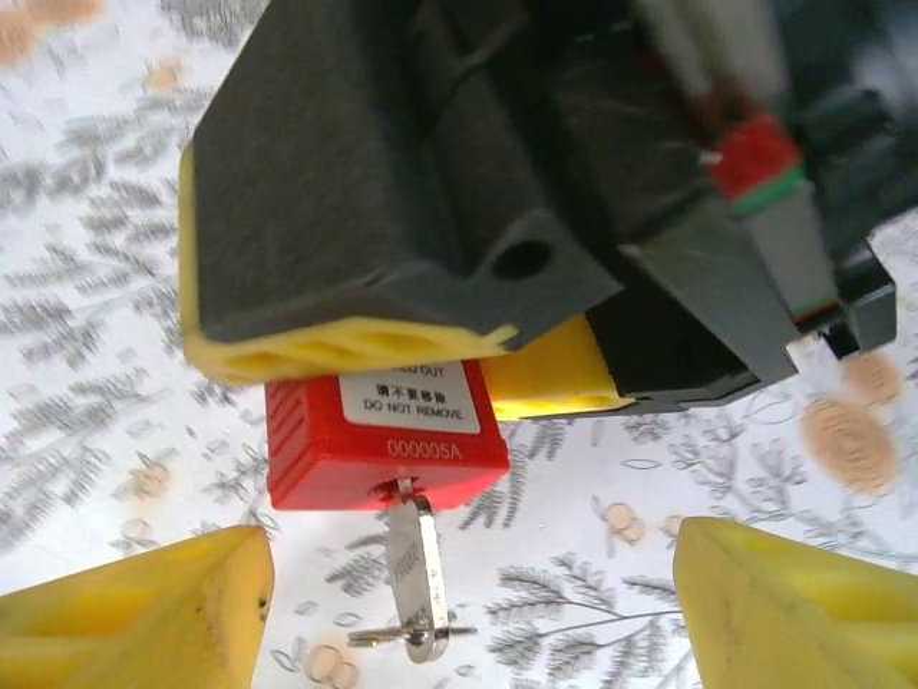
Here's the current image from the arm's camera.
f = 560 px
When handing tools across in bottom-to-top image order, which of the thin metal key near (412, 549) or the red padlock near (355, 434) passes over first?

the thin metal key

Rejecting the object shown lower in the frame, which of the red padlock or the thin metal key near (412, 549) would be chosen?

the red padlock

